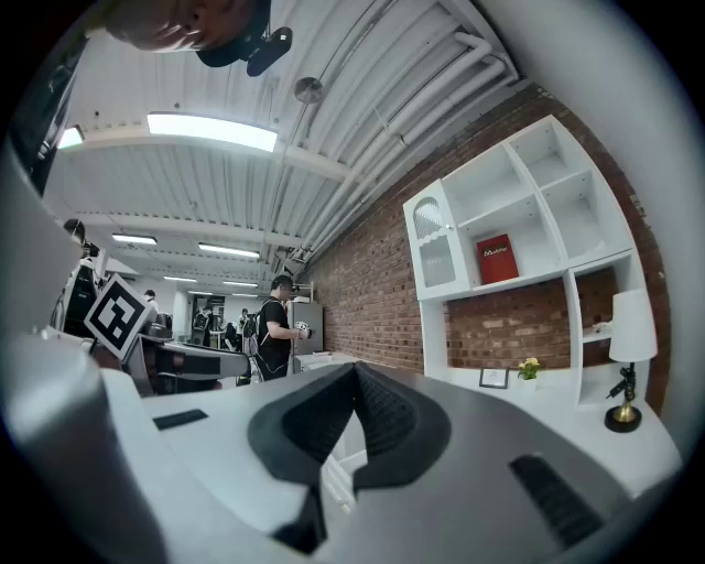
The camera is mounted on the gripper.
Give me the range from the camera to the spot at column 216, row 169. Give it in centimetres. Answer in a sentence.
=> The spot at column 216, row 169 sits 151.1 centimetres from the camera.
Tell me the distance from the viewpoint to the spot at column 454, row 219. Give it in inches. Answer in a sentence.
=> From the viewpoint of this photo, the spot at column 454, row 219 is 29.3 inches away.
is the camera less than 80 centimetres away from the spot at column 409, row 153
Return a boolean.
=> false
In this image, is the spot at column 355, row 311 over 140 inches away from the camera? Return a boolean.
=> false
